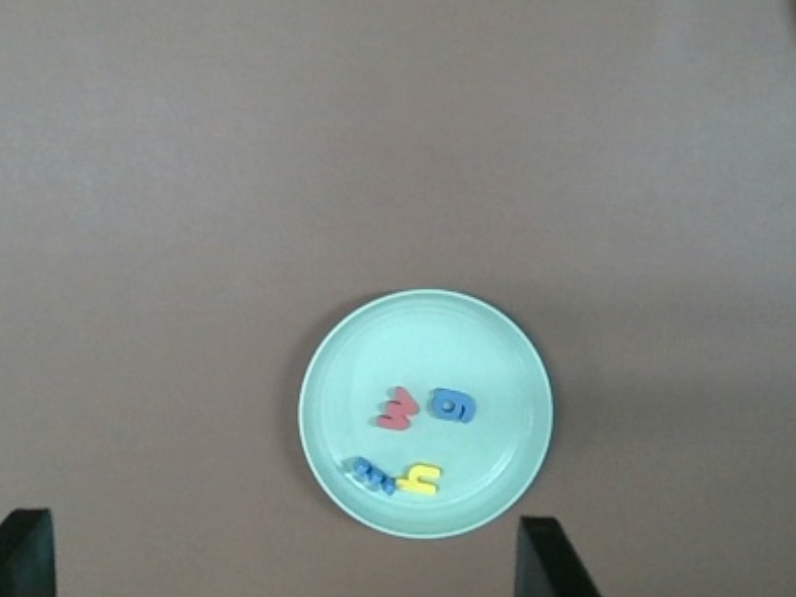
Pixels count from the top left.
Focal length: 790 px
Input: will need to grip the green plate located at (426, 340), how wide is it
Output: around 19.7 cm
